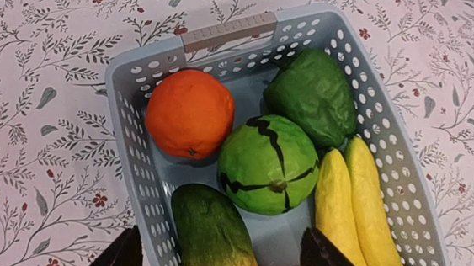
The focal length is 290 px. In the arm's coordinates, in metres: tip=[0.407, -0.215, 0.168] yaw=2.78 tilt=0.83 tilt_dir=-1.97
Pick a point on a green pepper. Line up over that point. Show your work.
Green pepper: at (310, 93)
Spot straight below the gripper: (216, 225)
Offset right in the image ≈ 0.075 m
Offset up in the image ≈ 0.100 m
Image right, in the arm's axes = (cos(yaw), sin(yaw)) = (cos(2.78), sin(2.78)) = (-0.935, 0.354)
Image up, in the arm's axes = (-sin(yaw), cos(yaw)) = (-0.354, -0.935)
Move = offset right × image right + offset up × image up = 0.075 × (-0.935, 0.354) + 0.100 × (-0.354, -0.935) = (-0.106, -0.067) m
Goal = tip + move = (0.407, -0.215) + (-0.106, -0.067) = (0.301, -0.282) m
Length of the move = √((-0.106)² + (-0.067)²) = 0.125 m
Lined up to begin with (within 0.02 m)? 0.125 ≥ 0.02, so no
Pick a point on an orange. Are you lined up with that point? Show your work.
Orange: at (190, 114)
Spot straight below the gripper: (216, 225)
Offset right in the image ≈ -0.020 m
Offset up in the image ≈ 0.081 m
Image right, in the arm's axes = (cos(yaw), sin(yaw)) = (cos(2.78), sin(2.78)) = (-0.935, 0.354)
Image up, in the arm's axes = (-sin(yaw), cos(yaw)) = (-0.354, -0.935)
Move = offset right × image right + offset up × image up = -0.020 × (-0.935, 0.354) + 0.081 × (-0.354, -0.935) = (-0.010, -0.083) m
Goal = tip + move = (0.407, -0.215) + (-0.010, -0.083) = (0.397, -0.298) m
Length of the move = √((-0.010)² + (-0.083)²) = 0.084 m
Lined up (within 0.02 m)? 0.084 ≥ 0.02, so no
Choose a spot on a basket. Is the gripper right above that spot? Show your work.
Basket: at (316, 25)
Spot straight below the gripper: (216, 225)
Offset right in the image ≈ 0.091 m
Offset up in the image ≈ 0.168 m
Image right, in the arm's axes = (cos(yaw), sin(yaw)) = (cos(2.78), sin(2.78)) = (-0.935, 0.354)
Image up, in the arm's axes = (-sin(yaw), cos(yaw)) = (-0.354, -0.935)
Move = offset right × image right + offset up × image up = 0.091 × (-0.935, 0.354) + 0.168 × (-0.354, -0.935) = (-0.145, -0.125) m
Goal = tip + move = (0.407, -0.215) + (-0.145, -0.125) = (0.262, -0.340) m
Length of the move = √((-0.145)² + (-0.125)²) = 0.191 m
Lined up (within 0.02 m)? 0.191 ≥ 0.02, so no
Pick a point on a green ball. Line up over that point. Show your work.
Green ball: at (268, 159)
Spot straight below the gripper: (216, 225)
Offset right in the image ≈ 0.034 m
Offset up in the image ≈ 0.045 m
Image right, in the arm's axes = (cos(yaw), sin(yaw)) = (cos(2.78), sin(2.78)) = (-0.935, 0.354)
Image up, in the arm's axes = (-sin(yaw), cos(yaw)) = (-0.354, -0.935)
Move = offset right × image right + offset up × image up = 0.034 × (-0.935, 0.354) + 0.045 × (-0.354, -0.935) = (-0.048, -0.030) m
Goal = tip + move = (0.407, -0.215) + (-0.048, -0.030) = (0.359, -0.245) m
Length of the move = √((-0.048)² + (-0.030)²) = 0.057 m
Lined up to begin with (within 0.02 m)? 0.057 ≥ 0.02, so no
